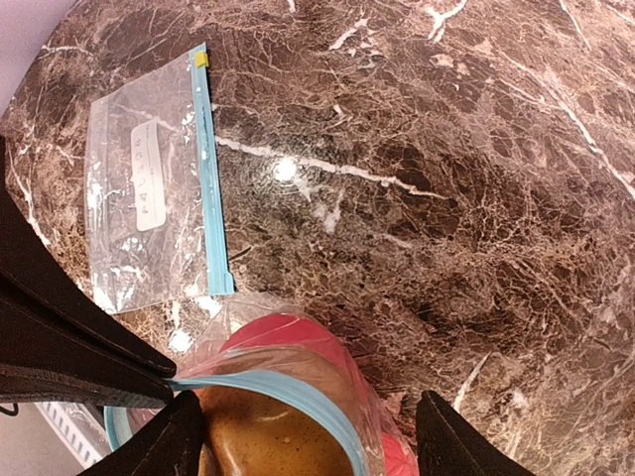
Of the flat bag at (x=150, y=219) and the surface at (x=430, y=212), which has the smaller depth?
=> The surface at (x=430, y=212) is closest.
depth of the surface at (x=114, y=224)
=> Estimated at 24.1 cm.
At what distance from the camera does the surface at (x=549, y=187) appear?
=> It's about 17.4 cm away.
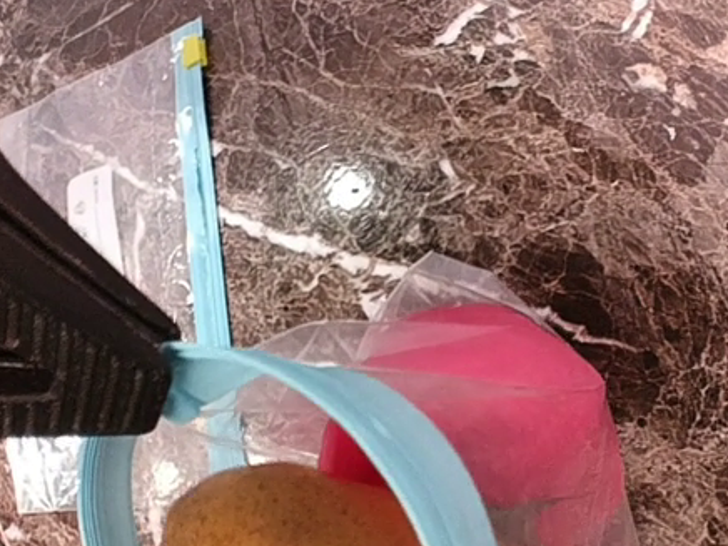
Of the surface at (x=197, y=328) and the zipper at (x=424, y=486), which has the smaller depth?
=> The zipper at (x=424, y=486) is closest.
depth of the surface at (x=401, y=161)
=> Estimated at 20.1 cm.
At what distance from the camera does the surface at (x=490, y=149) appear?
=> It's about 19.3 cm away.
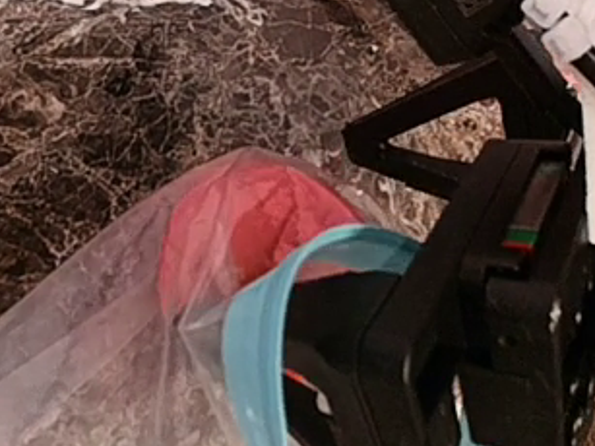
Of the surface at (x=154, y=138) and the surface at (x=462, y=4), which has the smaller depth?
=> The surface at (x=462, y=4) is closest.
depth of the surface at (x=493, y=423)
=> Estimated at 12.6 cm.
At what distance from the camera does the surface at (x=314, y=206) appear?
=> It's about 20.7 cm away.
